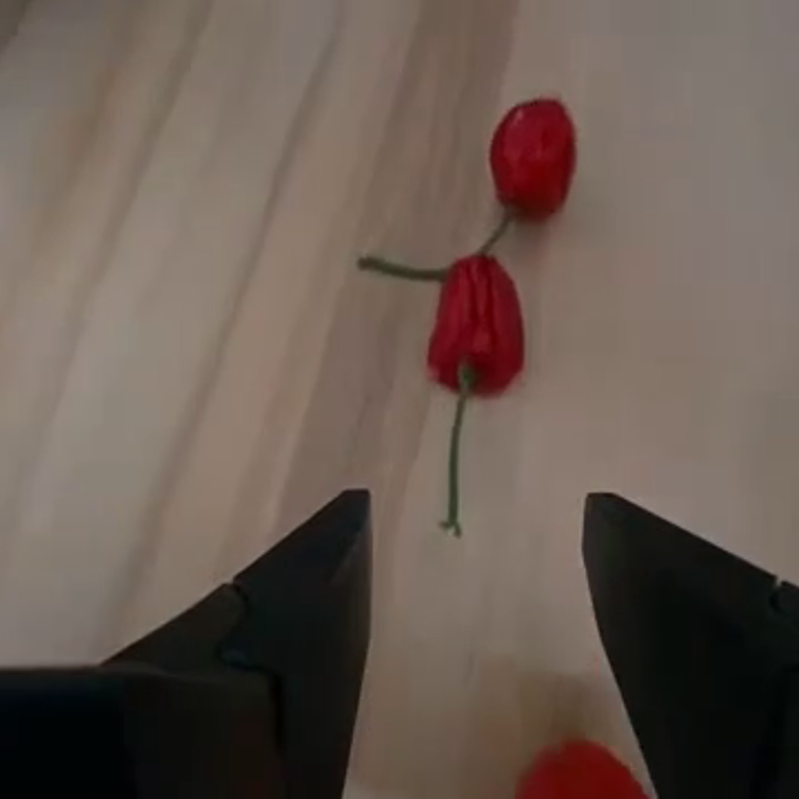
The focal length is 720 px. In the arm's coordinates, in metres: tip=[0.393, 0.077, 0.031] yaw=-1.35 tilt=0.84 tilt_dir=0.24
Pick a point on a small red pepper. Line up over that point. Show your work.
Small red pepper: pixel (533, 136)
Going straight down, the gripper lands at: (471, 594)
Gap right in the picture: about 0.016 m
Gap up in the picture: about 0.096 m
Picture right, in the arm's axes = (cos(yaw), sin(yaw)) = (cos(-1.35), sin(-1.35)) = (0.219, -0.976)
Picture up, in the arm's axes = (-sin(yaw), cos(yaw)) = (0.976, 0.219)
Move = gap right * picture right + gap up * picture up = 0.016 * (0.219, -0.976) + 0.096 * (0.976, 0.219) = (0.097, 0.005) m
New position = tip + move = (0.393, 0.077) + (0.097, 0.005) = (0.490, 0.082) m
Distance to move = sqrt(0.097^2 + 0.005^2) = 0.097 m
Lined up before moving (within 0.02 m)? 0.097 >= 0.02, so no
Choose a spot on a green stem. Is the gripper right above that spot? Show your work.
Green stem: pixel (449, 522)
Going straight down, the gripper lands at: (471, 594)
Gap right in the picture: about -0.004 m
Gap up in the picture: about 0.014 m
Picture right, in the arm's axes = (cos(yaw), sin(yaw)) = (cos(-1.35), sin(-1.35)) = (0.219, -0.976)
Picture up, in the arm's axes = (-sin(yaw), cos(yaw)) = (0.976, 0.219)
Move = gap right * picture right + gap up * picture up = -0.004 * (0.219, -0.976) + 0.014 * (0.976, 0.219) = (0.013, 0.007) m
New position = tip + move = (0.393, 0.077) + (0.013, 0.007) = (0.406, 0.084) m
Distance to move = sqrt(0.013^2 + 0.007^2) = 0.015 m
Lined up (within 0.02 m)? 0.015 < 0.02, so yes
